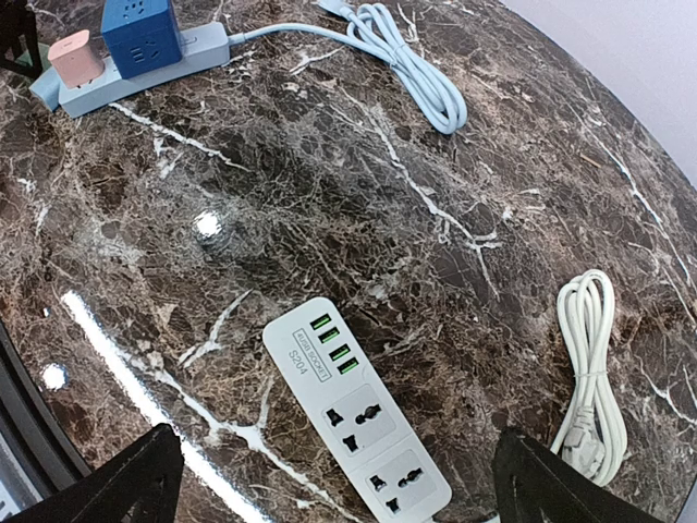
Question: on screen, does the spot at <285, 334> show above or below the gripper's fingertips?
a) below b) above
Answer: b

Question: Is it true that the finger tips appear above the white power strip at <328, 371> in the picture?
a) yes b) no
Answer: b

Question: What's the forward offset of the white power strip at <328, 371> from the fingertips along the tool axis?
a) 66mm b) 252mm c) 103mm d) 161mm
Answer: c

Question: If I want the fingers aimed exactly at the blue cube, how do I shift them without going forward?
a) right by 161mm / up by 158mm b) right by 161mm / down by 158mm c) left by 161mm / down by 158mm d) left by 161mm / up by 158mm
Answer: d

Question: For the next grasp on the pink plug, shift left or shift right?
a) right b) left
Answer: b

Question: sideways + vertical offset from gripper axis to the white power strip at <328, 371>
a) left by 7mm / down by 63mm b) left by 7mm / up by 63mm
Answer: a

